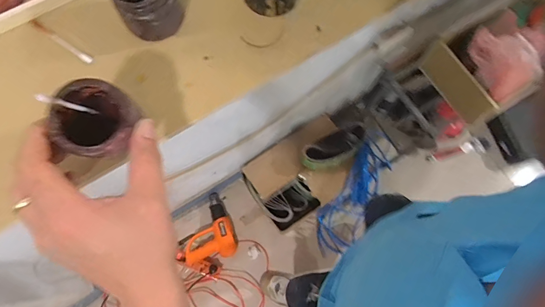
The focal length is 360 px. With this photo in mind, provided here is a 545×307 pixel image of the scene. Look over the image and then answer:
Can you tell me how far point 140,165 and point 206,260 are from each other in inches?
49.64

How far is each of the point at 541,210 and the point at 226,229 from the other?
121.9 cm

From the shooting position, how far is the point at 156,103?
0.34 m

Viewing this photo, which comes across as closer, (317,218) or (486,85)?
(486,85)

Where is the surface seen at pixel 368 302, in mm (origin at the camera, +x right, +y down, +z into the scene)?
(109, 170, 405)

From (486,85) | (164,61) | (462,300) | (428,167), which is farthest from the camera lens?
(428,167)

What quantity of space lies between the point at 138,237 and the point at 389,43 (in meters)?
1.15

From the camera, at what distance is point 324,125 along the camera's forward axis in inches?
57.65

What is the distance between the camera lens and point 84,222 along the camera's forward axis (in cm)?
23.8

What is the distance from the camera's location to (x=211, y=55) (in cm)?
34.9

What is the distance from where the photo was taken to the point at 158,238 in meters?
0.26

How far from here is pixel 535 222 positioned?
13.39 inches

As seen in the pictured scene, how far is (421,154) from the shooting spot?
1.59m

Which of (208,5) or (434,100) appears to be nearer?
(208,5)

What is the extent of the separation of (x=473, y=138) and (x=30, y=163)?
1684 mm

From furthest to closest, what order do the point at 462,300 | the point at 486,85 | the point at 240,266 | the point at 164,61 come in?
the point at 240,266 > the point at 486,85 > the point at 164,61 > the point at 462,300

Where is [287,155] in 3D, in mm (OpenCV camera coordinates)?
(58, 8, 1405)

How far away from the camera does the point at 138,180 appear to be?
0.833ft

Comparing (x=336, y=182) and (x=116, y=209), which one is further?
(x=336, y=182)

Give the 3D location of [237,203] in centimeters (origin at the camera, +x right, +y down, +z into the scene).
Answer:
(-15.0, 21.4, 153.8)

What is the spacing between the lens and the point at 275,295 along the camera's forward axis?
1.38m

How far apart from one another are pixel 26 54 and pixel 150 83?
0.12 meters

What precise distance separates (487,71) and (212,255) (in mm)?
1145
